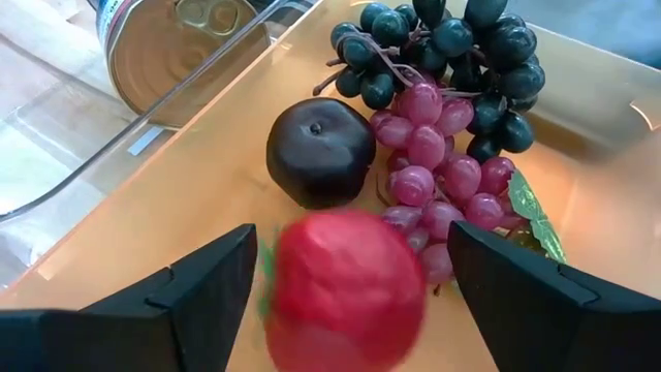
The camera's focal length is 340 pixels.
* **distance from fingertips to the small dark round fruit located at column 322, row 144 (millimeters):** 59
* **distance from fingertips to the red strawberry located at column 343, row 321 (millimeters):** 28
